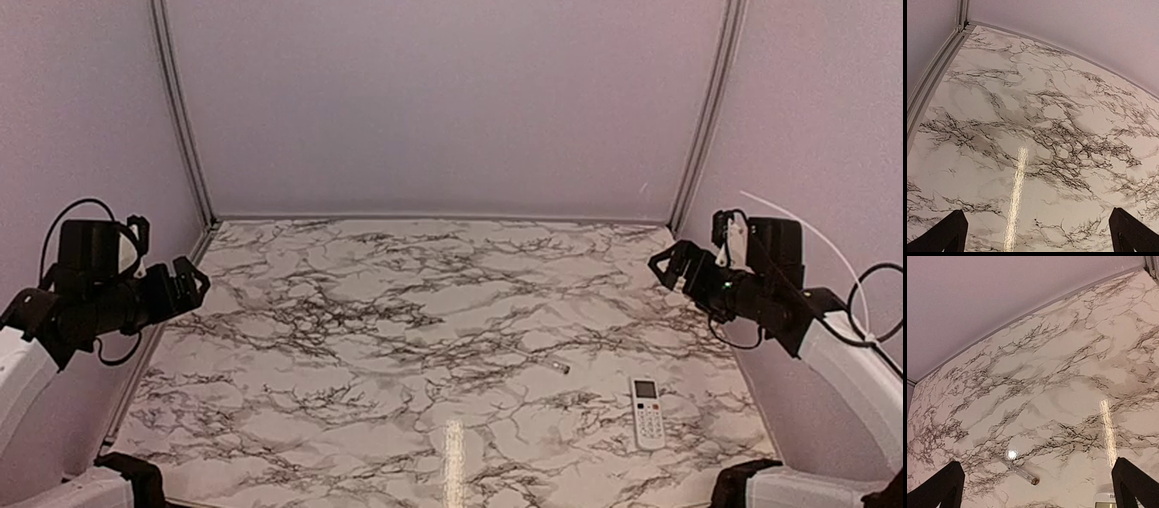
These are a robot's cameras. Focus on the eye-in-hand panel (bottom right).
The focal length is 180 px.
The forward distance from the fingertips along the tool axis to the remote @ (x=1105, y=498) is 5 centimeters.
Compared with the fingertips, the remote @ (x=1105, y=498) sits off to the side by 10 centimeters right.
